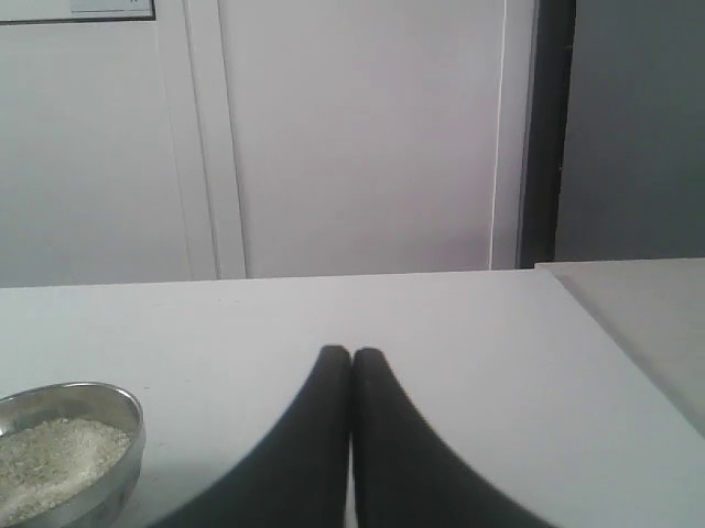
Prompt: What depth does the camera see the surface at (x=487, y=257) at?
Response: Maybe 1.176 meters.

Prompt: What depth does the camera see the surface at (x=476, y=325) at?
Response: Maybe 0.601 meters.

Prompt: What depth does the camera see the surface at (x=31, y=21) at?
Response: Maybe 1.004 meters.

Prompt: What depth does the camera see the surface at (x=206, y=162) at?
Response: Maybe 1.087 meters.

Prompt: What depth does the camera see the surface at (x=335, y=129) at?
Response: Maybe 1.071 meters.

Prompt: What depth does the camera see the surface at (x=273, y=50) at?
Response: Maybe 1.021 meters.

